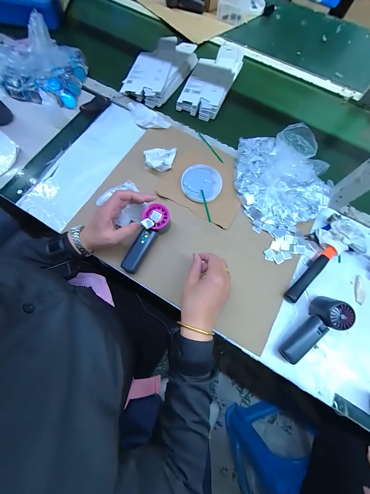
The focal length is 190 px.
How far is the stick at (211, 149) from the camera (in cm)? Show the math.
Edges: (198, 133), (223, 163)
True size: about 10.8 cm
Size in pixels = sqrt((223 - 198)^2 + (163 - 133)^2) = 39 px
Depth = focal length * true size / size in pixels = 190 * 10.8 / 39 = 52.6 cm
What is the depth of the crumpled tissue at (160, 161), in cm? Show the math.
Edges: (143, 154), (176, 154)
True size: about 8.4 cm
Size in pixels = 176 - 143 = 33 px
Depth = focal length * true size / size in pixels = 190 * 8.4 / 33 = 48.4 cm
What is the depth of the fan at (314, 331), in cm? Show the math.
Edges: (278, 351), (349, 305)
True size: about 16.3 cm
Size in pixels = sqrt((349 - 278)^2 + (351 - 305)^2) = 85 px
Depth = focal length * true size / size in pixels = 190 * 16.3 / 85 = 36.4 cm
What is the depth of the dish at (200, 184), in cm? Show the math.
Edges: (180, 183), (222, 183)
True size: about 10.5 cm
Size in pixels = 222 - 180 = 42 px
Depth = focal length * true size / size in pixels = 190 * 10.5 / 42 = 47.5 cm
